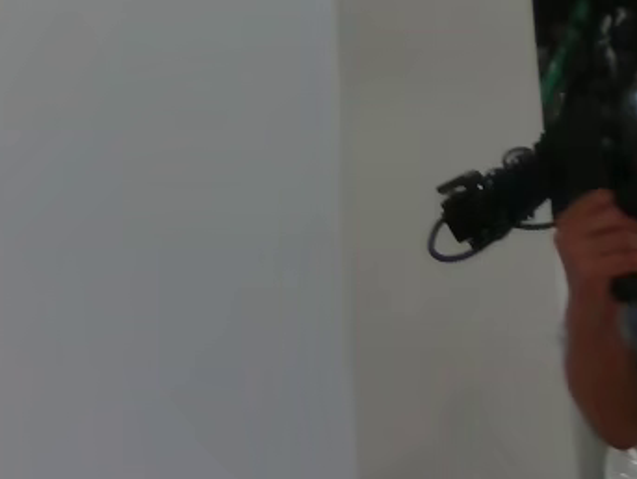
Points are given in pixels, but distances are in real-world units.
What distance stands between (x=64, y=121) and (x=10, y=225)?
8.6cm

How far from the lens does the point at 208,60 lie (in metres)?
0.83

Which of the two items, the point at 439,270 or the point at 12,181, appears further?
the point at 439,270

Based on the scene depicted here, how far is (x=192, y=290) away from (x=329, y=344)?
105mm

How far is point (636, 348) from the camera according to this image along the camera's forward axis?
100.8cm

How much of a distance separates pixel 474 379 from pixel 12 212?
98.7cm

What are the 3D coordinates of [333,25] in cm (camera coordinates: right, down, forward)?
(1.1, -16.2, 85.2)

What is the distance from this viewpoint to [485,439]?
1638 millimetres

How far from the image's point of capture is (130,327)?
2.590 feet

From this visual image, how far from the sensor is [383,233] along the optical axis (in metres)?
1.69

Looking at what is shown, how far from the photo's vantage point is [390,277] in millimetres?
1672

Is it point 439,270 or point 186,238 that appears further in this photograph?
point 439,270

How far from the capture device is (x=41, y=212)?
2.620ft

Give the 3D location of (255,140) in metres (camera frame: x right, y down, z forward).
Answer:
(-0.046, -0.073, 0.827)

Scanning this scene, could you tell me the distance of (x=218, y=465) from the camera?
0.78 metres

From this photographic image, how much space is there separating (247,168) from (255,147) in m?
0.02

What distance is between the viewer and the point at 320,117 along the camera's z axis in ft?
2.74

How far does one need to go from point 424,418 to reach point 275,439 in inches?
34.42

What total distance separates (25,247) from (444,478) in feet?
3.19

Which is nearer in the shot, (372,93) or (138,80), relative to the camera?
(138,80)

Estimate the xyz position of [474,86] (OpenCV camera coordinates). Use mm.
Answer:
(237, -234, 1749)
